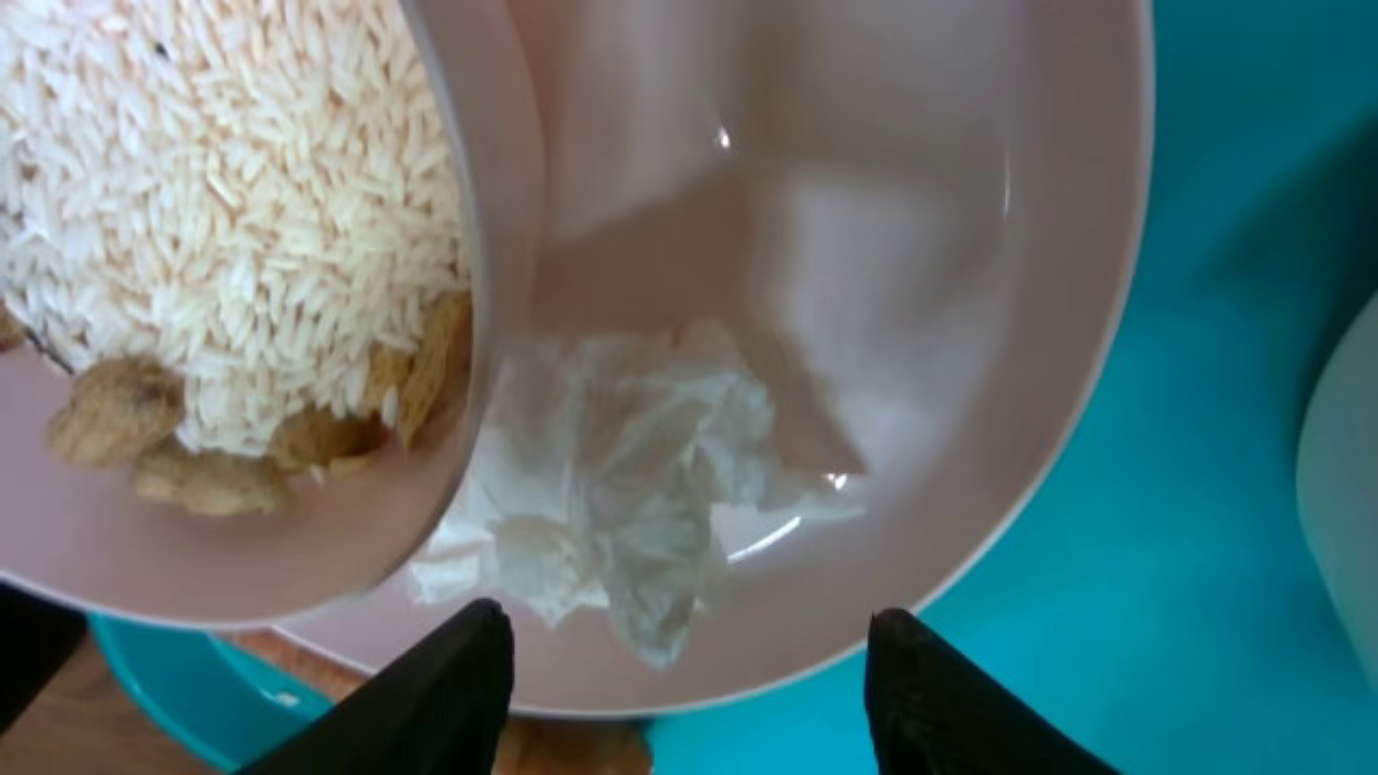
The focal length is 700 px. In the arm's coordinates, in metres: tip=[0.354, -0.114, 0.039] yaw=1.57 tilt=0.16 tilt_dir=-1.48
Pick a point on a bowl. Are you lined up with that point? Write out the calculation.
Bowl: pixel (108, 552)
Spot straight below the gripper: (693, 591)
Gap right in the image ≈ -0.087 m
Gap up in the image ≈ 0.004 m
Image right, in the arm's axes = (cos(yaw), sin(yaw)) = (cos(1.57), sin(1.57)) = (0.001, 1.000)
Image up, in the arm's axes = (-sin(yaw), cos(yaw)) = (-1.000, 0.001)
Move = gap right × image right + gap up × image up = -0.087 × (0.001, 1.000) + 0.004 × (-1.000, 0.001) = (-0.004, -0.087) m
New position = tip + move = (0.354, -0.114) + (-0.004, -0.087) = (0.350, -0.201) m
Distance to move = √((-0.004)² + (-0.087)²) = 0.087 m
Lined up (within 0.02 m)? 0.087 ≥ 0.02, so no
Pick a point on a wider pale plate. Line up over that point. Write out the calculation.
Wider pale plate: pixel (849, 171)
Spot straight below the gripper: (693, 591)
Gap right in the image ≈ 0.017 m
Gap up in the image ≈ 0.056 m
Image right, in the arm's axes = (cos(yaw), sin(yaw)) = (cos(1.57), sin(1.57)) = (0.001, 1.000)
Image up, in the arm's axes = (-sin(yaw), cos(yaw)) = (-1.000, 0.001)
Move = gap right × image right + gap up × image up = 0.017 × (0.001, 1.000) + 0.056 × (-1.000, 0.001) = (-0.056, 0.017) m
New position = tip + move = (0.354, -0.114) + (-0.056, 0.017) = (0.298, -0.097) m
Distance to move = √((-0.056)² + 0.017²) = 0.059 m
Lined up before the move (within 0.02 m)? 0.059 ≥ 0.02, so no
